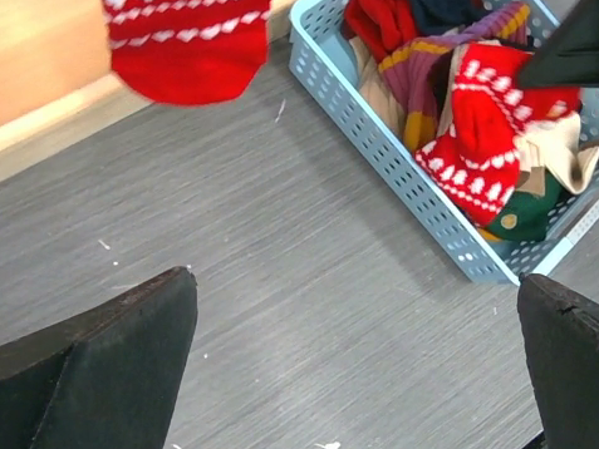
(1) What's the z-distance of the point at [450, 371] from the camera?
(1) 0.47m (2) 0.24m
Solution: (1)
(2) Please determine how far apart the point at [495, 430] and the point at [37, 166] are.
(1) 0.89m (2) 0.45m
Solution: (2)
(3) Estimate depth: the point at [378, 148].
(1) 0.29m (2) 0.45m (3) 0.18m (4) 0.72m
Solution: (2)
